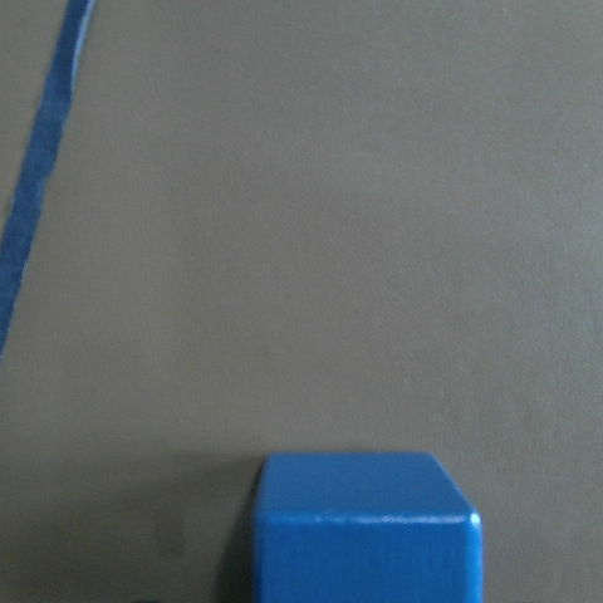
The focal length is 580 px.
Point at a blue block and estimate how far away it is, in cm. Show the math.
Location: (377, 526)
Edge pixels: (254, 528), (480, 528)
Span in the image = 480 − 254 = 226 px
Physical span ≈ 5.1 cm
Depth = focal length × physical span / span in the image = 580 × 5.1 / 226 = 13.1 cm
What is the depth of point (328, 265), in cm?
17.5
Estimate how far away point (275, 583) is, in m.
0.132
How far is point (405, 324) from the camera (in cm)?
17.5
